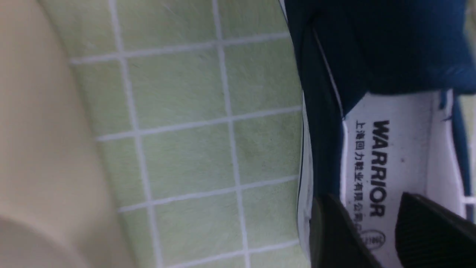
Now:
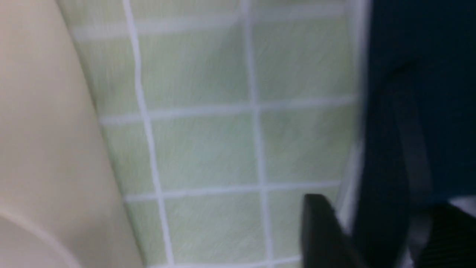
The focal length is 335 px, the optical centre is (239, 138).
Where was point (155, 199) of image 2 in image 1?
[146, 207]
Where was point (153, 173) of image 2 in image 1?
[141, 185]
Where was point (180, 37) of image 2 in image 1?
[160, 65]
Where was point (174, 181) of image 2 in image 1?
[161, 190]
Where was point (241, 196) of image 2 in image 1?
[221, 198]
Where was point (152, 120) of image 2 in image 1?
[139, 139]
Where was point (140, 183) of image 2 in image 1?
[130, 195]
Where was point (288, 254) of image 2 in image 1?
[264, 245]
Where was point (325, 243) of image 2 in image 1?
on the gripper
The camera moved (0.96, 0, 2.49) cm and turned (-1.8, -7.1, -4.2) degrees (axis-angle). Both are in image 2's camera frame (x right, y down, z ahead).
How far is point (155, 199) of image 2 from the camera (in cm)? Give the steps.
Same point in image 1: (146, 207)
Lens distortion: small
Corrected for the turn = (146, 207) rotated by (1.8, 7.1, 4.2) degrees = (186, 189)
Parallax in x = 186 - 155 = 31 px
Pixels from centre = 186 - 239 = -53 px
Depth = (focal length * move right - pixels from centre * move ahead) / parallax = (335 * 0.96 - (-53) * 2.49) / 31 = (321.6 - (-131.97)) / 31 = 453.57 / 31 = 14.6 cm
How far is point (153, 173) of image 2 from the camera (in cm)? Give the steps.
Same point in image 1: (141, 185)
Lens distortion: small
Corrected for the turn = (141, 185) rotated by (1.8, 7.1, 4.2) degrees = (182, 168)
Parallax in x = 182 - 153 = 29 px
Pixels from centre = 182 - 239 = -57 px
Depth = (focal length * move right - pixels from centre * move ahead) / parallax = (335 * 0.96 - (-57) * 2.49) / 29 = (321.6 - (-141.93)) / 29 = 463.53 / 29 = 16.0 cm
